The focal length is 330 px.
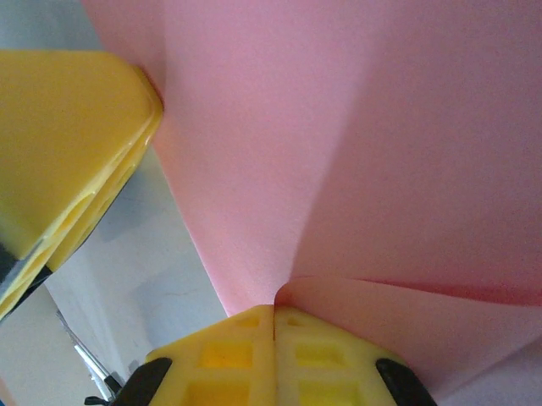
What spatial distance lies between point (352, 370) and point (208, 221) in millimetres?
57

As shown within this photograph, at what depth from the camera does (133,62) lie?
9.0 cm

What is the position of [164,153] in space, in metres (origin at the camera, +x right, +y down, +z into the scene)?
(-0.031, -0.015, 0.099)

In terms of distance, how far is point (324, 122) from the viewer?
58mm

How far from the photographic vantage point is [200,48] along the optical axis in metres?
0.071

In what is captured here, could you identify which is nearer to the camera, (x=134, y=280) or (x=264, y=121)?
(x=264, y=121)

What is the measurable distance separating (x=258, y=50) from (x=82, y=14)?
70 millimetres

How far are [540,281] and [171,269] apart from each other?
11.9 cm

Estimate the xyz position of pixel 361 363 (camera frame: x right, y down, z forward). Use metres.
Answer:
(0.017, 0.030, 0.062)

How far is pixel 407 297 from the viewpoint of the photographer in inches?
2.45

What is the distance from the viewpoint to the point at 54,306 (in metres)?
0.590

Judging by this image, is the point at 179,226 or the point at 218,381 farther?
the point at 179,226

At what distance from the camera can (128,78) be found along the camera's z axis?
0.242 feet

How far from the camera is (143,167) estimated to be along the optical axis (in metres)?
0.113

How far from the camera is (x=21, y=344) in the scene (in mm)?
558

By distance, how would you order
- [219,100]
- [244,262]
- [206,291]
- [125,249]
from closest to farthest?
[219,100], [244,262], [206,291], [125,249]
